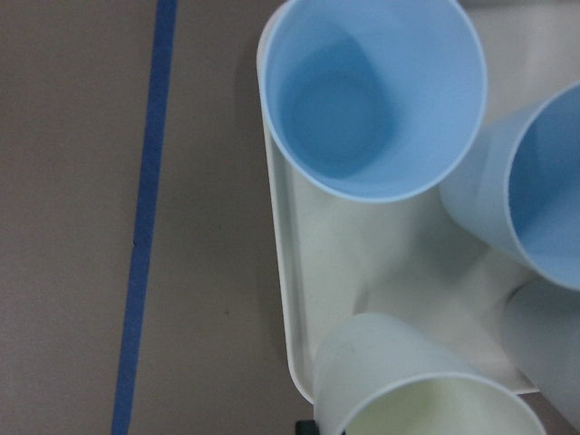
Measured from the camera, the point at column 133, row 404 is 0.24 meters away.
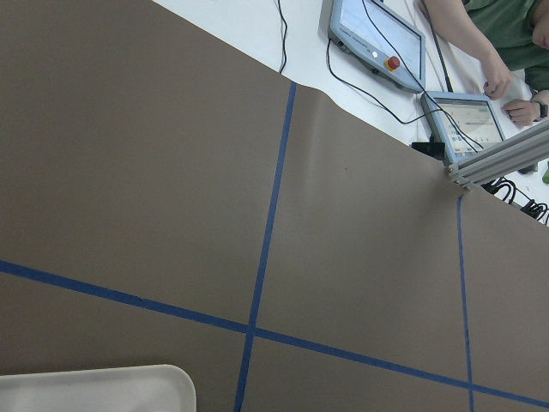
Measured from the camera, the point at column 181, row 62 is 0.55 meters away.
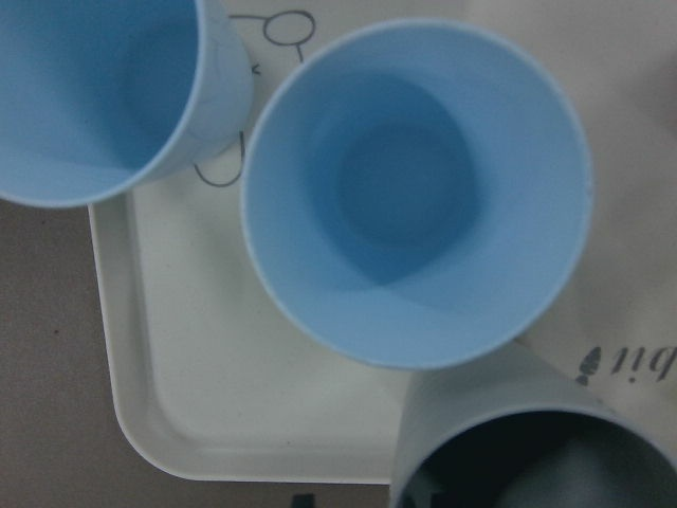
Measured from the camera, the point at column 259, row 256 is 0.11 meters away.
